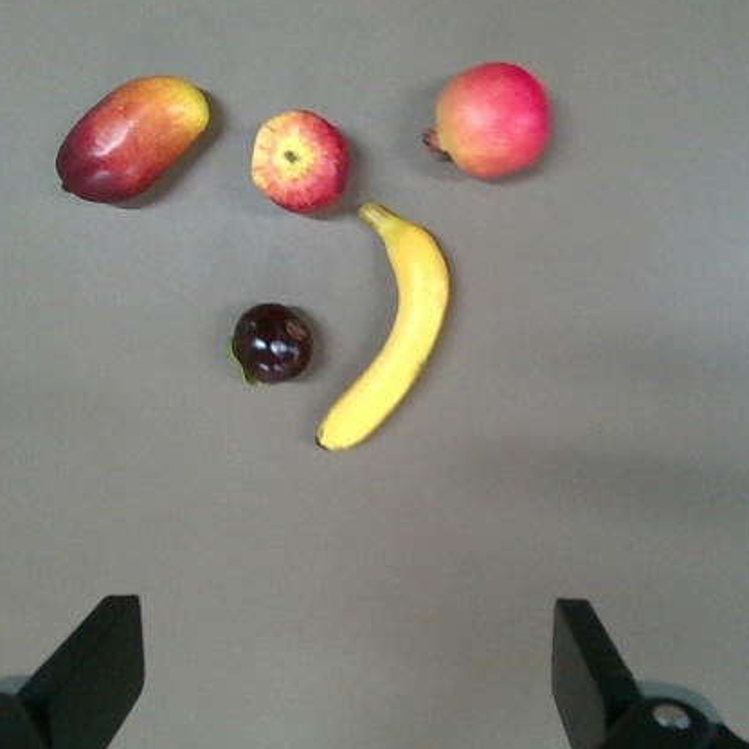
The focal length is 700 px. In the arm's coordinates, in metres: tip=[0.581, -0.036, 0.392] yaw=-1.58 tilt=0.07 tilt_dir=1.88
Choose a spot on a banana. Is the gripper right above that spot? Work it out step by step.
Banana: pixel (388, 380)
Spot straight below the gripper: (414, 394)
Offset right in the image ≈ -0.018 m
Offset up in the image ≈ 0.015 m
Image right, in the arm's axes = (cos(yaw), sin(yaw)) = (cos(-1.58), sin(-1.58)) = (-0.009, -1.000)
Image up, in the arm's axes = (-sin(yaw), cos(yaw)) = (1.000, -0.009)
Move = offset right · image right + offset up · image up = -0.018 · (-0.009, -1.000) + 0.015 · (1.000, -0.009) = (0.015, 0.018) m
Target = tip + move = (0.581, -0.036) + (0.015, 0.018) = (0.596, -0.018) m
Distance to move = √(0.015² + 0.018²) = 0.023 m
Lined up (within 0.02 m)? 0.023 ≥ 0.02, so no
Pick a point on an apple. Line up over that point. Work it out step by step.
Apple: pixel (299, 166)
Spot straight below the gripper: (414, 394)
Offset right in the image ≈ -0.074 m
Offset up in the image ≈ 0.166 m
Image right, in the arm's axes = (cos(yaw), sin(yaw)) = (cos(-1.58), sin(-1.58)) = (-0.009, -1.000)
Image up, in the arm's axes = (-sin(yaw), cos(yaw)) = (1.000, -0.009)
Move = offset right · image right + offset up · image up = -0.074 · (-0.009, -1.000) + 0.166 · (1.000, -0.009) = (0.167, 0.073) m
Target = tip + move = (0.581, -0.036) + (0.167, 0.073) = (0.748, 0.037) m
Distance to move = √(0.167² + 0.073²) = 0.182 m
Lined up already (within 0.02 m)? 0.182 ≥ 0.02, so no
